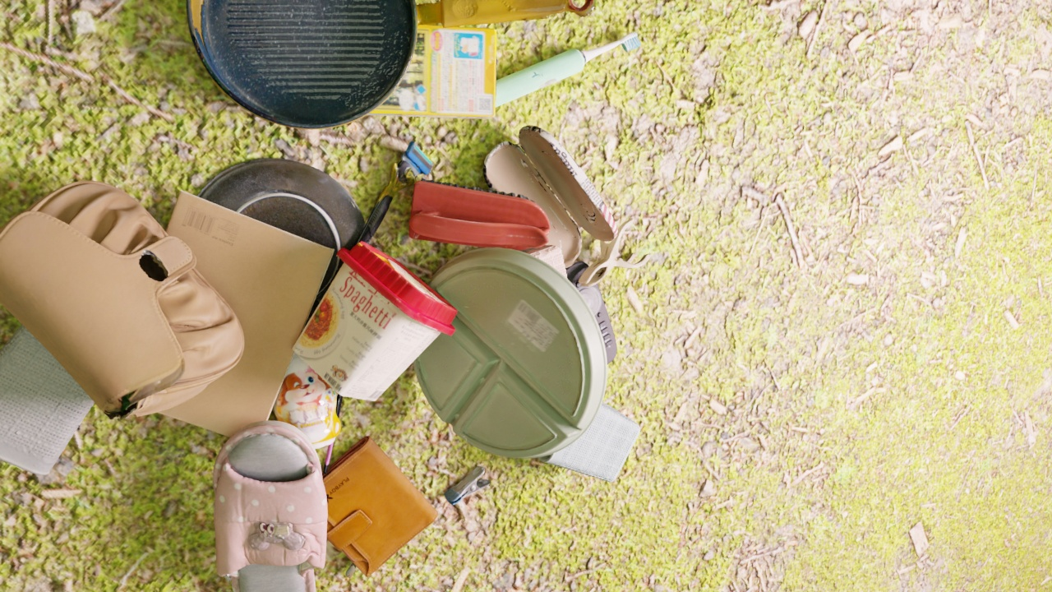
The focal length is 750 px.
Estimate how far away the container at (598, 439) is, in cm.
90.5
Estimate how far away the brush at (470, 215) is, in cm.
78.0
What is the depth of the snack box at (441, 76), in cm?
75.0
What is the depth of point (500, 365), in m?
0.766
